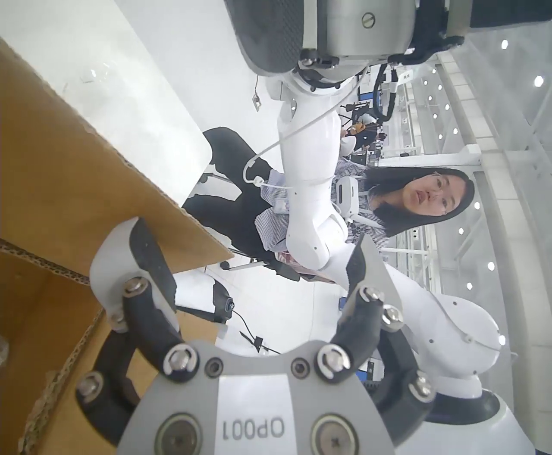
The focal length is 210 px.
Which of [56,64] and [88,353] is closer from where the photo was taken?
[88,353]

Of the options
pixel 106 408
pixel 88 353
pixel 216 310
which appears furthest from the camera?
pixel 216 310

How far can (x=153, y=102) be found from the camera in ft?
1.21

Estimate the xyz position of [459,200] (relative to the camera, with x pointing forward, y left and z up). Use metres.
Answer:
(0.573, -0.578, 0.068)

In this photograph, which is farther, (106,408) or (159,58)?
(159,58)

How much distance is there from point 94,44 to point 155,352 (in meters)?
0.43

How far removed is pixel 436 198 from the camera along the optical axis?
589 mm

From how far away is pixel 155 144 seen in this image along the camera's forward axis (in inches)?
14.77

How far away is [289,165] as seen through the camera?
325 millimetres

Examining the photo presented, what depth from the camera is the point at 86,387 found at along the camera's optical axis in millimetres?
62

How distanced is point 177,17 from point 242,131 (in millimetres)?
778

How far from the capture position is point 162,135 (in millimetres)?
388

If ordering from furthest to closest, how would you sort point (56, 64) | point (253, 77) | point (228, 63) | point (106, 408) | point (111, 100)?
1. point (253, 77)
2. point (228, 63)
3. point (111, 100)
4. point (56, 64)
5. point (106, 408)

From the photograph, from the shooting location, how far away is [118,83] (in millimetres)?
314

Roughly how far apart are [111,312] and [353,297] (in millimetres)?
95

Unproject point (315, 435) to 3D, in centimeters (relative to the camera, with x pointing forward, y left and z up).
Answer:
(5.0, -1.4, -5.5)

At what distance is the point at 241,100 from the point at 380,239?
1488mm

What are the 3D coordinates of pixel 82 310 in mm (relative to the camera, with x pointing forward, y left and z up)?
(181, 167, -80)

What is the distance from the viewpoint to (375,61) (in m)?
0.14

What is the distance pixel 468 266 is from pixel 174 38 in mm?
5997

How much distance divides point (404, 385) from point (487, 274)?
226.68 inches

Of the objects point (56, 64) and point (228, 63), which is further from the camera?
point (228, 63)

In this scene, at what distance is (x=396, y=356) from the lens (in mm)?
72
